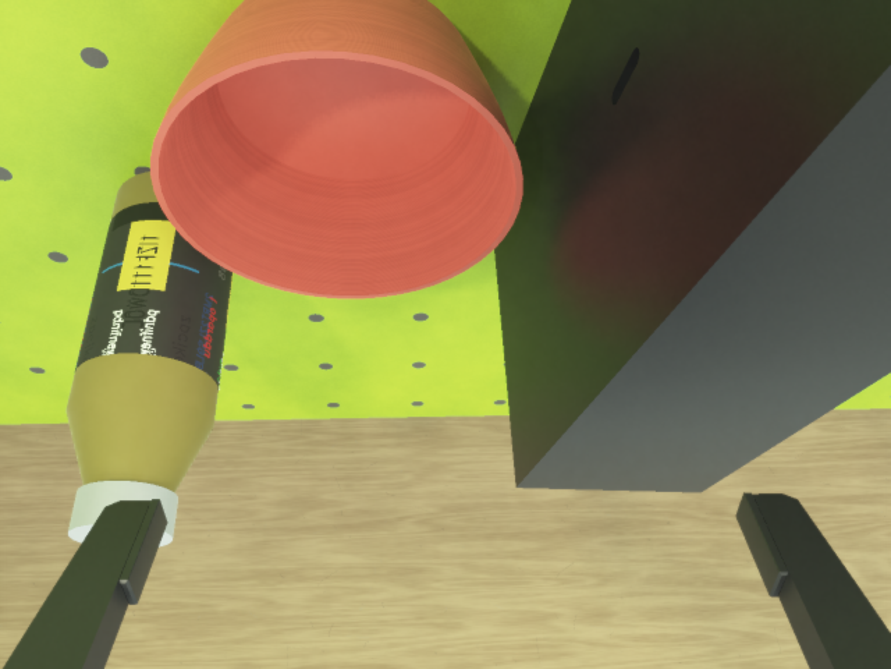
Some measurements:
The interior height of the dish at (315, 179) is 4.5 centimetres.
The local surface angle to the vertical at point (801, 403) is 90 degrees.
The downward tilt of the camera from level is 30 degrees.
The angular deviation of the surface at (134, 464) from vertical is 22 degrees.
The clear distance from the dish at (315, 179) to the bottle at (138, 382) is 1.6 centimetres.
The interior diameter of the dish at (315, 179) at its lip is 10.3 centimetres.
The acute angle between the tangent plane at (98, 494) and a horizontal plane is 90 degrees.
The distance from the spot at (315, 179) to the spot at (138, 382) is 9.7 centimetres.
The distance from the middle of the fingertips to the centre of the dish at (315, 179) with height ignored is 5.2 centimetres.
